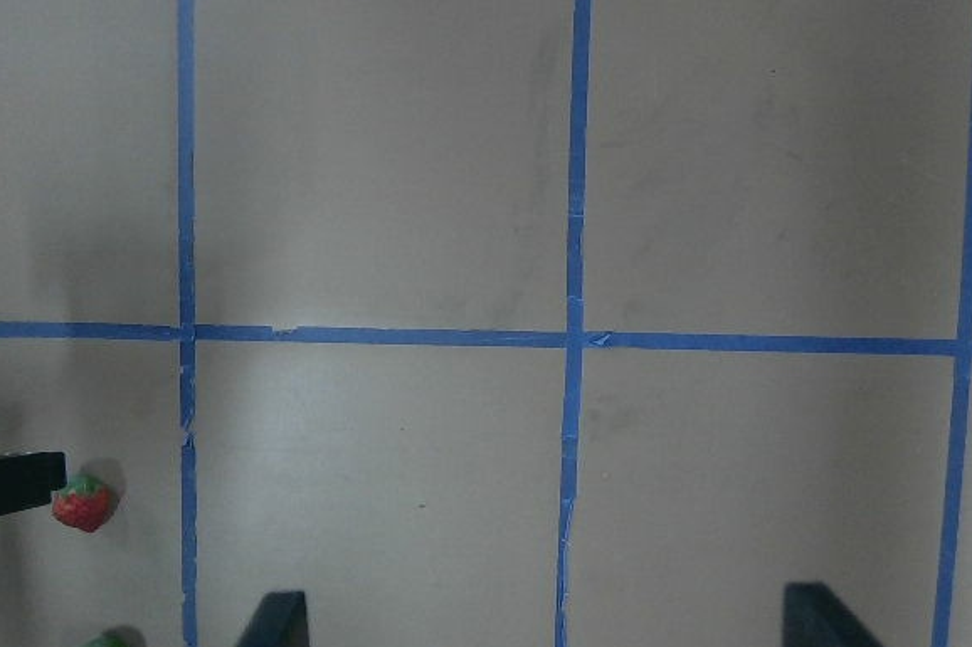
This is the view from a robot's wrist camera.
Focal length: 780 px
**What's the depth to the strawberry @ (81, 503)? Roughly is fine. Spell it out.**
Forty-eight centimetres

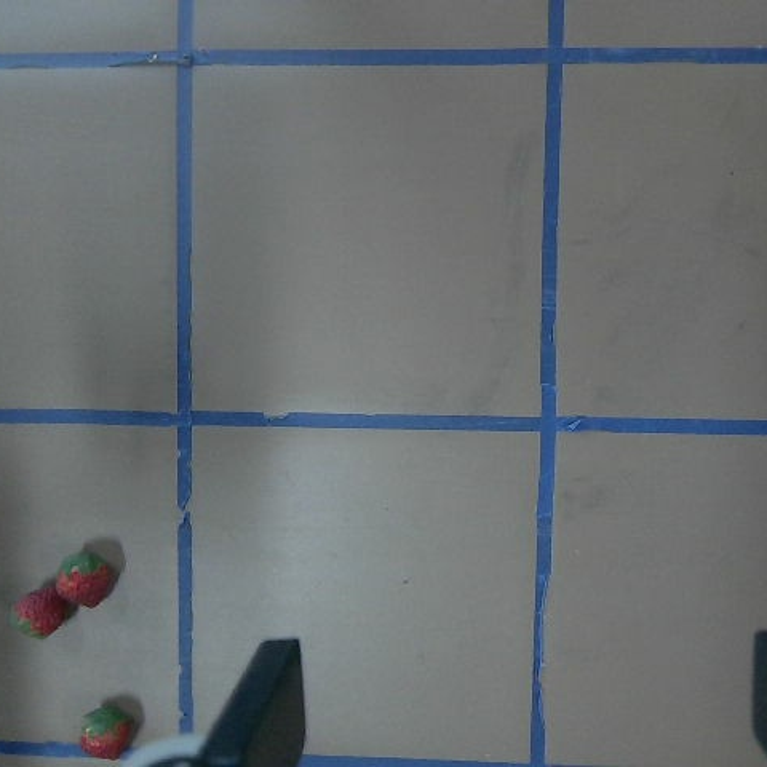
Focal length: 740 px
**What's the depth to the strawberry @ (87, 579)? Roughly is fine. Spell it out.**
Forty-eight centimetres

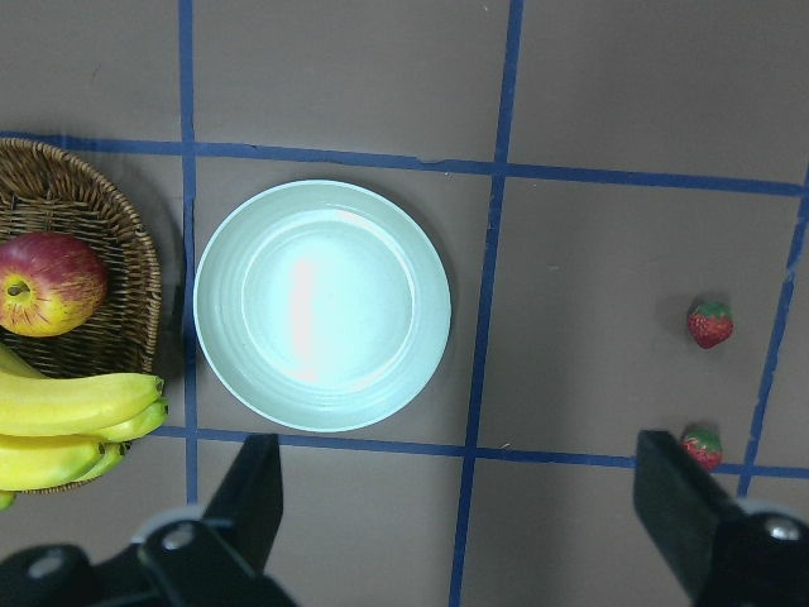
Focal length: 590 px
**What's the depth to the plate @ (321, 290)? Roughly is fine. Spell it out.**
Forty-seven centimetres

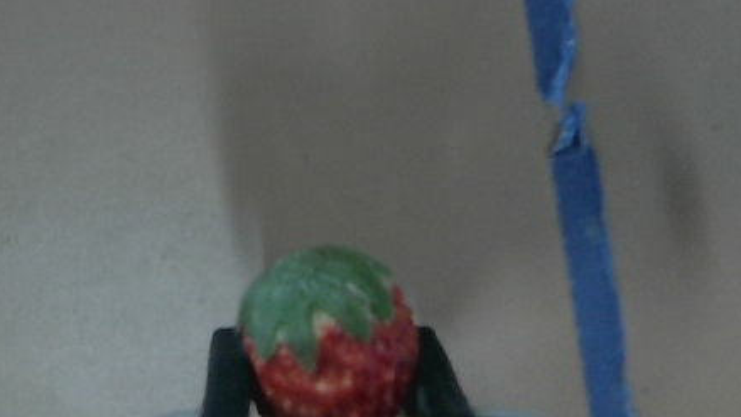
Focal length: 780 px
**What's the depth to the strawberry @ (331, 336)? Roughly is fine. Spell it out.**
Thirteen centimetres

